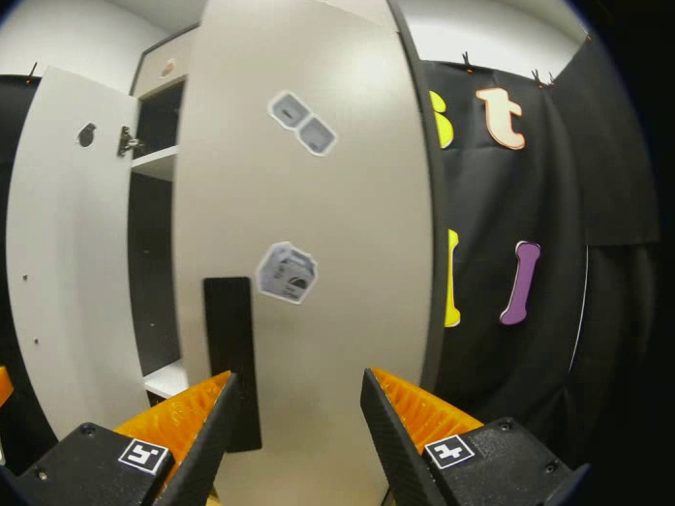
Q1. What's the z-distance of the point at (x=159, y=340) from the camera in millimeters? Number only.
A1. 472

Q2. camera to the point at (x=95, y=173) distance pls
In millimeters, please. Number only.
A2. 328

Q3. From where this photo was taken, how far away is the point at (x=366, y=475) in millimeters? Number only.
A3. 296

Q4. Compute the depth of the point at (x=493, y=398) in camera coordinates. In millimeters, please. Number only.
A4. 799

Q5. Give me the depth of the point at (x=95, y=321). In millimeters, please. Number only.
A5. 329

